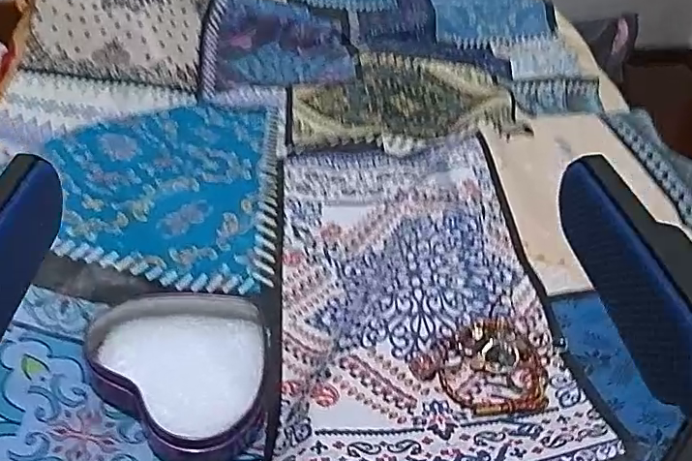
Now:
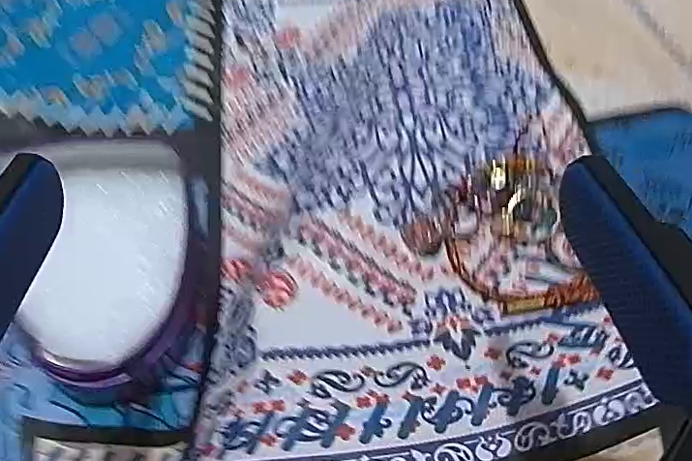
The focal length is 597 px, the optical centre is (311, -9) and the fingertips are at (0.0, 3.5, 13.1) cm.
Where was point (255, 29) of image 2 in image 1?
[307, 224]
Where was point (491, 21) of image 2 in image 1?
[483, 227]
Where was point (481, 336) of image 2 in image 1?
[458, 427]
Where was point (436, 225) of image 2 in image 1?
[432, 361]
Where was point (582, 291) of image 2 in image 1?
[528, 402]
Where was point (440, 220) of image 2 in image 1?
[436, 358]
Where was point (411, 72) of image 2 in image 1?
[422, 261]
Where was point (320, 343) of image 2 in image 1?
[353, 427]
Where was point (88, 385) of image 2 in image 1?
[182, 454]
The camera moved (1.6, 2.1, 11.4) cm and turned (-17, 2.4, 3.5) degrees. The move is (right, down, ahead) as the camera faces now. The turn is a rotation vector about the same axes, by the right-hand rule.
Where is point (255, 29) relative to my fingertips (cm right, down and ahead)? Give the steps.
Match in image 1: (307, 224)
Lens distortion: small
With the camera's turn undone = (307, 224) rotated by (17, -2.4, -3.5) degrees = (291, 37)
Disparity in x = 291 - 255 = 36 px
Pixels from centre = 291 - 311 = -20 px
Depth = (focal length * move right - pixels from centre * move ahead) / disparity = (597 * 1.6 - (-20) * 11.4) / 36 = (955.2 - (-228)) / 36 = 1183.2 / 36 = 32.9 cm
Right of the camera = (x - centre x) * depth / focal length = (255 - 311) * 32.9 / 597 = -3.1 cm
Down from the camera = (y - centre y) * depth / focal length = (29 - (-9)) * 32.9 / 597 = 2.1 cm
Offset = (right, down, depth) - fingertips = (-3.1, 2.1, 32.9) - (0.0, 3.5, 13.1) = (-3.1, -1.4, 19.8) cm
Would the fingertips close on that exact spot? no
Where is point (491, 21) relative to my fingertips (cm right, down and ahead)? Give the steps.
Match in image 1: (483, 227)
Lens distortion: too large to triangulate
Estimated depth ≈ 28.3 cm
Right of the camera ≈ 8.8 cm
Down from the camera ≈ 1.5 cm
Offset = (right, down, depth) - fingertips = (8.8, 1.5, 28.3) - (0.0, 3.5, 13.1) = (8.8, -2.0, 15.2) cm
Would the fingertips close on that exact spot? no
